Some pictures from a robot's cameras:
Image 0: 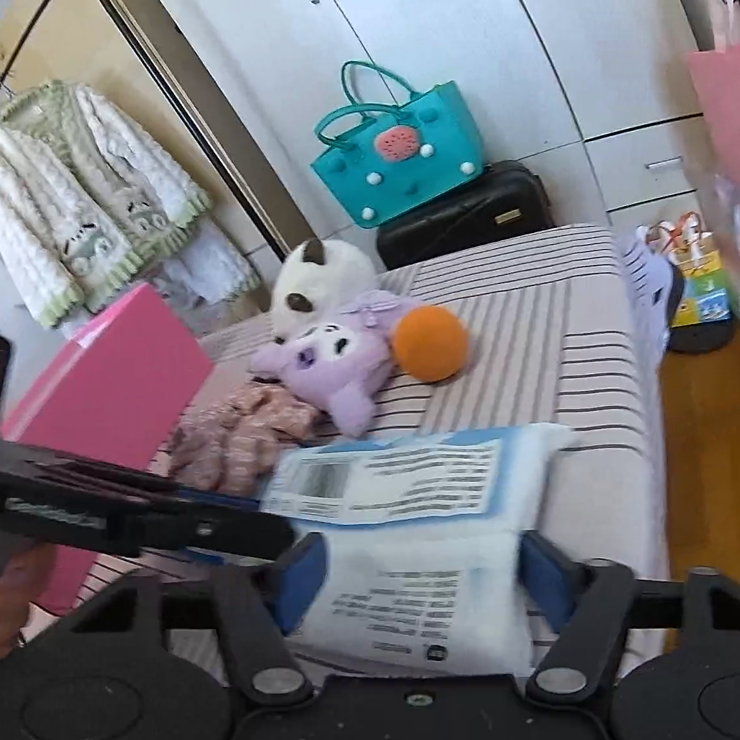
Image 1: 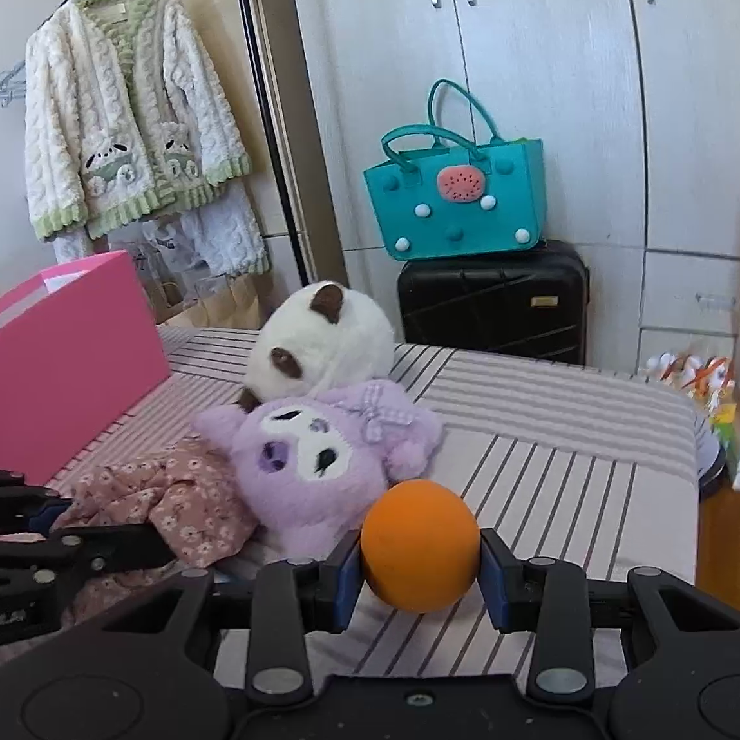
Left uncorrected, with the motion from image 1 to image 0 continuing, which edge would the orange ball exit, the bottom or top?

Top.

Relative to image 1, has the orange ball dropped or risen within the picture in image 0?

Risen.

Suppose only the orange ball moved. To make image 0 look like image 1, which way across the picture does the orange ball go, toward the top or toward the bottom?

Toward the bottom.

